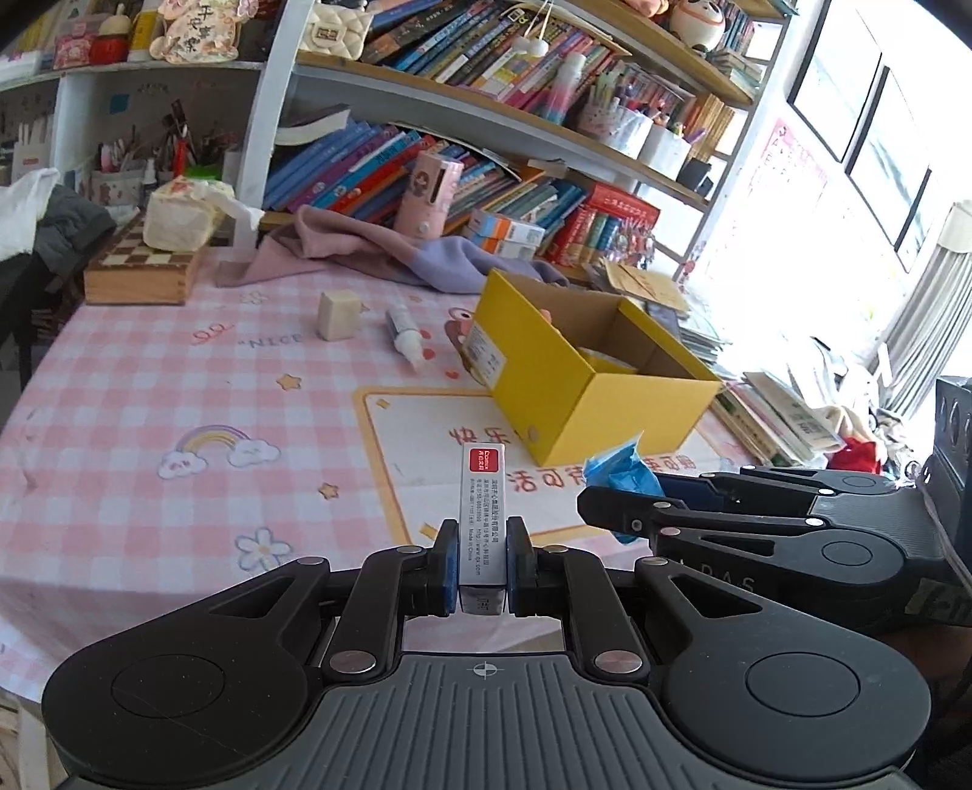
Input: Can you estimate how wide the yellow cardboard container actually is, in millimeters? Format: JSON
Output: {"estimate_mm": 305}
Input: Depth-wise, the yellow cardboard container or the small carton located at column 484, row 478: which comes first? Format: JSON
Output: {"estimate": "small carton"}
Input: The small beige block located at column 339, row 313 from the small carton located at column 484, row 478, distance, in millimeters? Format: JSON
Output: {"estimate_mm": 409}
